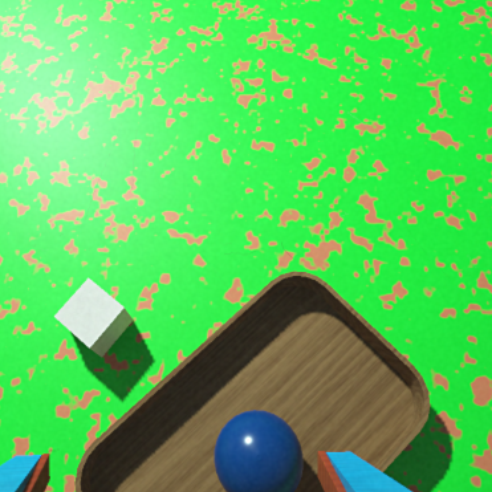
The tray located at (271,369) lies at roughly 28 cm from the camera.
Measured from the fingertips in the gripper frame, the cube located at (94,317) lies 5 cm left, 1 cm up and 13 cm forward.
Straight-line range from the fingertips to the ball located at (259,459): 9 cm.
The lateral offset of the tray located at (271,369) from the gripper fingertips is 4 cm right.
